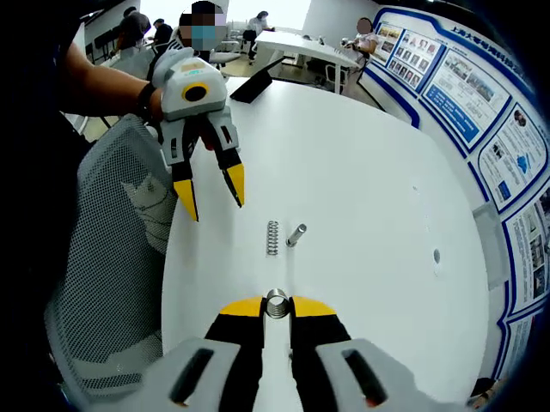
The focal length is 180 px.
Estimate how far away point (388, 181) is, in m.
0.403
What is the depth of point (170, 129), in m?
0.168
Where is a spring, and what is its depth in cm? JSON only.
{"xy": [271, 225], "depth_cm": 27.9}
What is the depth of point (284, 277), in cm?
25.1
